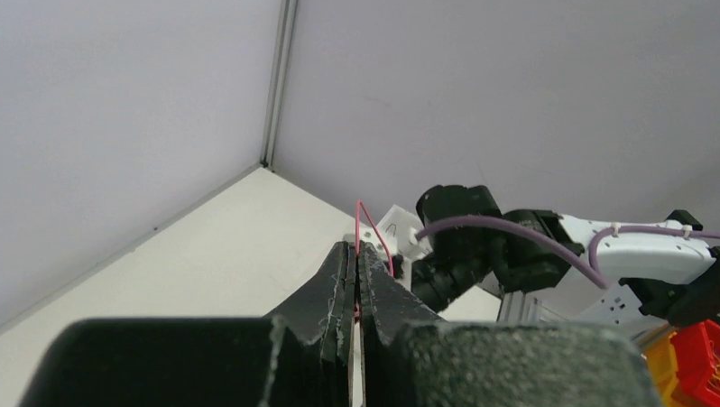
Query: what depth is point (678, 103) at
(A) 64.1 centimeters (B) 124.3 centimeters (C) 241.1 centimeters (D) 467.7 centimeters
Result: A
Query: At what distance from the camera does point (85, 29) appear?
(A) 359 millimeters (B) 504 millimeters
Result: B
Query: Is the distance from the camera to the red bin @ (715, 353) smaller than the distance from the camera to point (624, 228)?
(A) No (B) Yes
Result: A
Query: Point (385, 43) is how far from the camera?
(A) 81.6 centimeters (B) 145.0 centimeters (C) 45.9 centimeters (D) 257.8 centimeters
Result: A
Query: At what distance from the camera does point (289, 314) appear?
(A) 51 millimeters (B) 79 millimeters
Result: B
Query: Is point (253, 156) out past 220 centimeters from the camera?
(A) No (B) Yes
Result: A
